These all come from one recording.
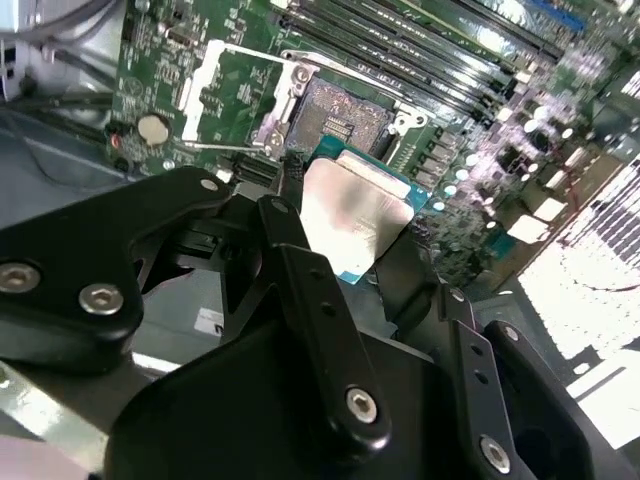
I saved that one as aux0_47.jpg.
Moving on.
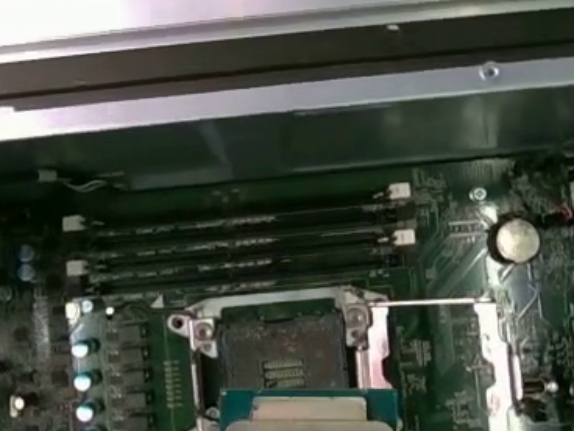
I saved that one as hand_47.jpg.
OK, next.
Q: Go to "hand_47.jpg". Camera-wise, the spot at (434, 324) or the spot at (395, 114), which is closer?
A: The spot at (395, 114).
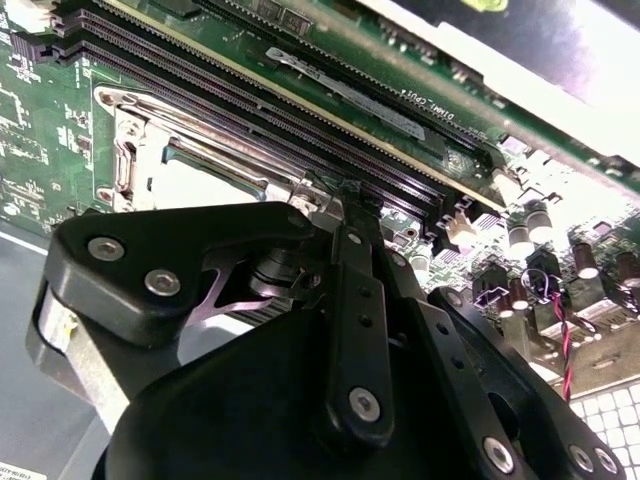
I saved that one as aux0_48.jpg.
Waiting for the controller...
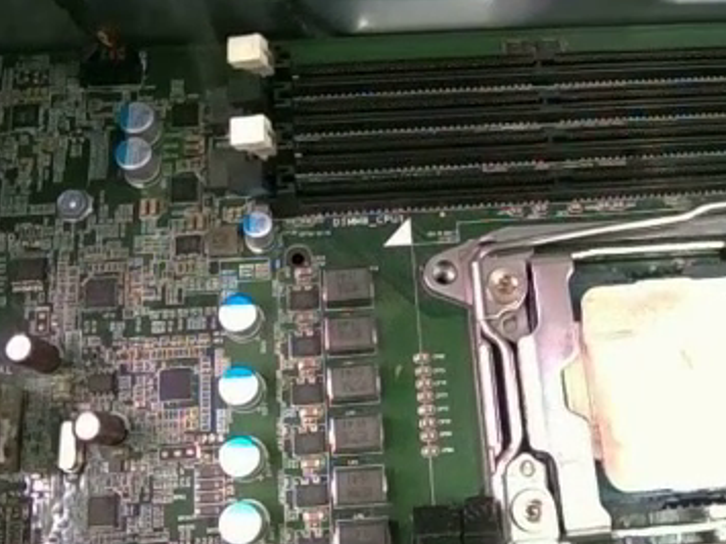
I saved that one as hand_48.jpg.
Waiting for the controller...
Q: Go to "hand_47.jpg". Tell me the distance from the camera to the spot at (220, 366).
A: 28.2 cm.
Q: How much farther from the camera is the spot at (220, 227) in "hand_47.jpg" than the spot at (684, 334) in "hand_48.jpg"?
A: 12.1 cm.
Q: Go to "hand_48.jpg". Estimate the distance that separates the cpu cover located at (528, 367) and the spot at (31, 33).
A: 13.5 cm.
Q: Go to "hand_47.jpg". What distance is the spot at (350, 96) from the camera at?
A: 14.5 cm.
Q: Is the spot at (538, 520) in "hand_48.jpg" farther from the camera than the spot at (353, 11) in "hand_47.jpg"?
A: No.
